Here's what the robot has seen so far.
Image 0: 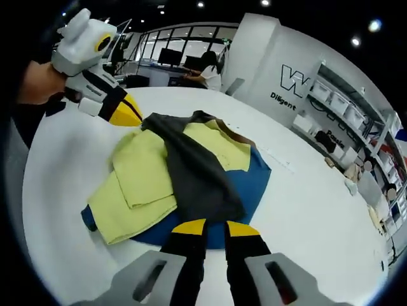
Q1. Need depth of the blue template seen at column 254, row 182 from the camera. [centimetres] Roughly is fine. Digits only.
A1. 23

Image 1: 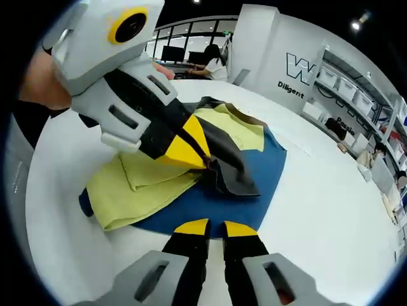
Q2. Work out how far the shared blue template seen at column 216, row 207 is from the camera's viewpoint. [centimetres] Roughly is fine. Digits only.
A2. 13

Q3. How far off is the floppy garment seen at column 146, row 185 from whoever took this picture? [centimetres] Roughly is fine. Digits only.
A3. 13

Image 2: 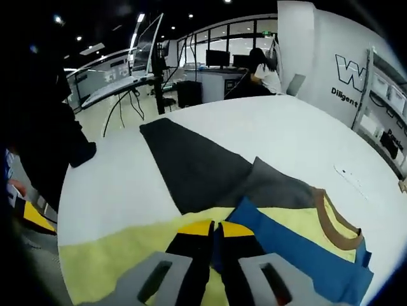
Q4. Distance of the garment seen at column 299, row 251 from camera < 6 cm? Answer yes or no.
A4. No

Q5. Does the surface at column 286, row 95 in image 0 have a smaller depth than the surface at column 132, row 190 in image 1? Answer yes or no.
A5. No

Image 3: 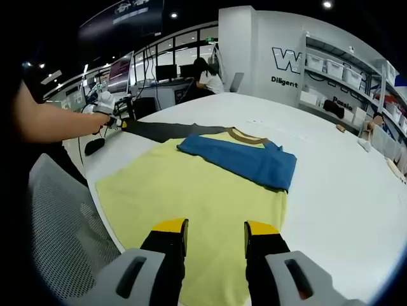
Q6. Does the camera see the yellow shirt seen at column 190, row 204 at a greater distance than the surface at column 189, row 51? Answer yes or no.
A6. No

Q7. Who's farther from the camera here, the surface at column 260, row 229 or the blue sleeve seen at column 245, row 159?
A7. blue sleeve seen at column 245, row 159

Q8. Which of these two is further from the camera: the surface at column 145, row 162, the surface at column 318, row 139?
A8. surface at column 318, row 139

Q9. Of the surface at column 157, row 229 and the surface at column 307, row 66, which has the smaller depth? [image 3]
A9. surface at column 157, row 229

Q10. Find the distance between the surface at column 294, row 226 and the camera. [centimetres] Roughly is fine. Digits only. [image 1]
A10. 13

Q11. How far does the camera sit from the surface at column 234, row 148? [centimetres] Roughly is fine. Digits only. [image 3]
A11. 35

